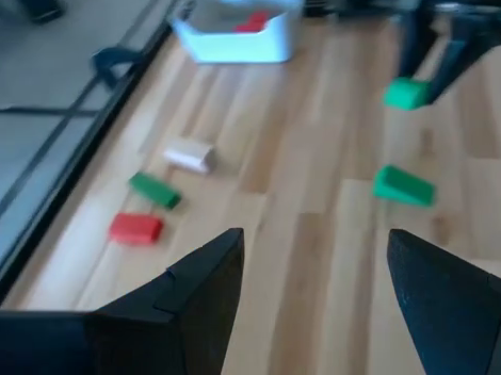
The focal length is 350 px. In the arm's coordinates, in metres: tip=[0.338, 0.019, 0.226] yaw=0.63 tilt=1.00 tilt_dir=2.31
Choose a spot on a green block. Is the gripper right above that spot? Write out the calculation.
Green block: pixel (400, 186)
Where the gripper would land: (350, 369)
Offset right in the picture ≈ 0.072 m
Offset up in the picture ≈ 0.172 m
Picture right, in the arm's axes = (cos(yaw), sin(yaw)) = (cos(0.63), sin(0.63)) = (0.808, 0.589)
Picture up, in the arm's axes = (-sin(yaw), cos(yaw)) = (-0.589, 0.808)
Move = offset right × picture right + offset up × picture up = 0.072 × (0.808, 0.589) + 0.172 × (-0.589, 0.808) = (-0.043, 0.181) m
Goal = tip + move = (0.338, 0.019) + (-0.043, 0.181) = (0.295, 0.200) m
Distance to move = √((-0.043)² + 0.181²) = 0.186 m
Lined up (within 0.02 m)? 0.186 ≥ 0.02, so no
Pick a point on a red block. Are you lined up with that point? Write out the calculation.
Red block: pixel (134, 227)
Where the gripper would land: (350, 369)
Offset right in the picture ≈ -0.235 m
Offset up in the picture ≈ 0.153 m
Picture right, in the arm's axes = (cos(yaw), sin(yaw)) = (cos(0.63), sin(0.63)) = (0.808, 0.589)
Picture up, in the arm's axes = (-sin(yaw), cos(yaw)) = (-0.589, 0.808)
Move = offset right × picture right + offset up × picture up = -0.235 × (0.808, 0.589) + 0.153 × (-0.589, 0.808) = (-0.280, -0.015) m
Goal = tip + move = (0.338, 0.019) + (-0.280, -0.015) = (0.058, 0.004) m
Distance to move = √((-0.280)² + (-0.015)²) = 0.280 m
Lined up (within 0.02 m)? 0.280 ≥ 0.02, so no
